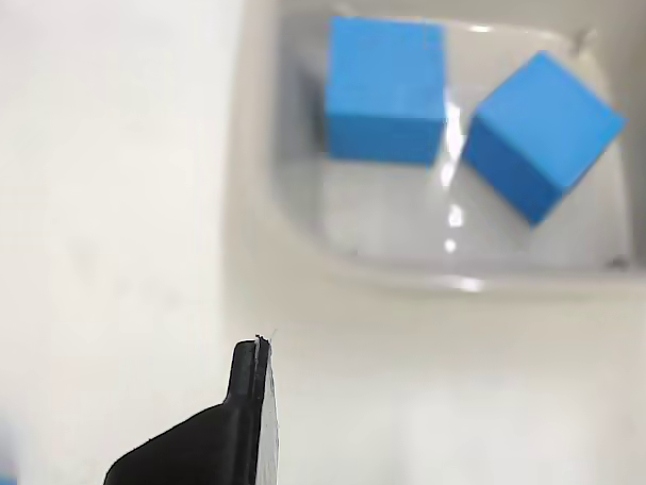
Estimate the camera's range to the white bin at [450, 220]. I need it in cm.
About 32.7cm.
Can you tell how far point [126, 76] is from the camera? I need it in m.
About 0.355m.
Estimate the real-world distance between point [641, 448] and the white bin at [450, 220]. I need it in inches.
About 5.6in.
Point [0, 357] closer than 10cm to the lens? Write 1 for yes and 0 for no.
0
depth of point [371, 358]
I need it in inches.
About 12.2in.
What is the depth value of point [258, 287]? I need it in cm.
About 32.1cm.
